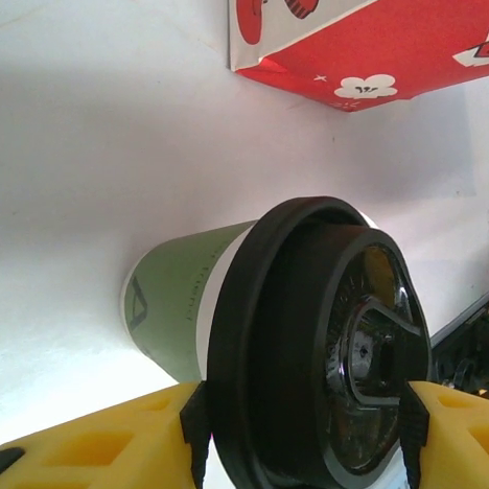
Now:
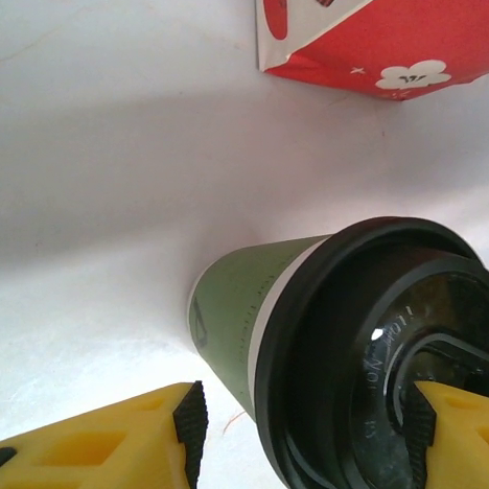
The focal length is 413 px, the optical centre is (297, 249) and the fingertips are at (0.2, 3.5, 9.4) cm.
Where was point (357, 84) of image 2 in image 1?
[318, 90]
